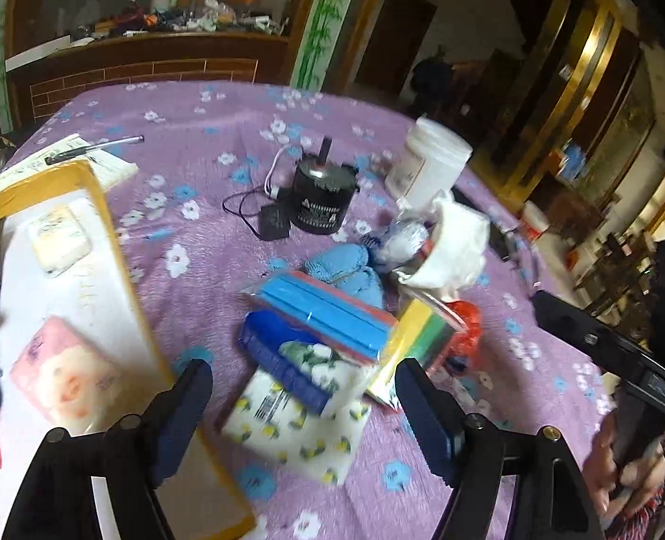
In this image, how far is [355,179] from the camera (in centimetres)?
26.8

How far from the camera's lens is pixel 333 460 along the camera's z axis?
13.3cm

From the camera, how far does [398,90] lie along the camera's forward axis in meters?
4.082

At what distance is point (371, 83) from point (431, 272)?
4.870 meters

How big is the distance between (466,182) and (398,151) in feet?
0.485

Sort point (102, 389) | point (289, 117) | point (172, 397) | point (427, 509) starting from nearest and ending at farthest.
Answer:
point (172, 397), point (102, 389), point (427, 509), point (289, 117)

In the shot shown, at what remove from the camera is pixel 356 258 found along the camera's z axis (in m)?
0.215

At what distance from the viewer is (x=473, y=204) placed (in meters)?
0.453

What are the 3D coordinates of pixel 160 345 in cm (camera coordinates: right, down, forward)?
(-11.1, 4.9, 16.0)

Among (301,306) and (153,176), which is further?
(153,176)

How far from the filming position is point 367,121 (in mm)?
572

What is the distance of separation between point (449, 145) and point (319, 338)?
0.911 ft

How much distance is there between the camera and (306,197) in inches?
9.97

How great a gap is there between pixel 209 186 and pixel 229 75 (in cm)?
92.5

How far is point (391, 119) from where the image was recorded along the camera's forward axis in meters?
0.638

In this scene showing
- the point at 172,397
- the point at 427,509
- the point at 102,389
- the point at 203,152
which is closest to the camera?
the point at 172,397

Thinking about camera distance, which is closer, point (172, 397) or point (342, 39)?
point (172, 397)

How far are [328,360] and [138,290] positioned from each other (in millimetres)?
144

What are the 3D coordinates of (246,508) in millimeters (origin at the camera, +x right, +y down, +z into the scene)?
(-37, 111, 96)

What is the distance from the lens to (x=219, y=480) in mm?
104

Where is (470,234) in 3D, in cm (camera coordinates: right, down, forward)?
(10.9, -2.8, 20.9)

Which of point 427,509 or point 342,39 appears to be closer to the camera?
point 427,509

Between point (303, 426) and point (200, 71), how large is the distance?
1.152 m
